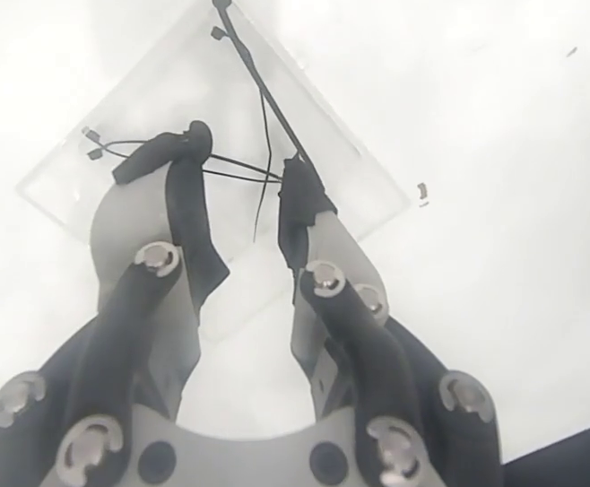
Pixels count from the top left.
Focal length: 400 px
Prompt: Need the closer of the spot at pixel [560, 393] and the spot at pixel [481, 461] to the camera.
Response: spot at pixel [481, 461]

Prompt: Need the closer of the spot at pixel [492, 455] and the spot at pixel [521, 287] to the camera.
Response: spot at pixel [492, 455]

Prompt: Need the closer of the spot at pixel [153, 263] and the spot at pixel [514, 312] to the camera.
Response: spot at pixel [153, 263]

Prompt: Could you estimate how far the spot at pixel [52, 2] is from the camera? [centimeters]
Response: 12.3

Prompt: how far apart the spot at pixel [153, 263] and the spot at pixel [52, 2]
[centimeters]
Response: 11.2

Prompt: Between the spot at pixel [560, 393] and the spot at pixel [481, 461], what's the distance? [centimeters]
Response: 23.7

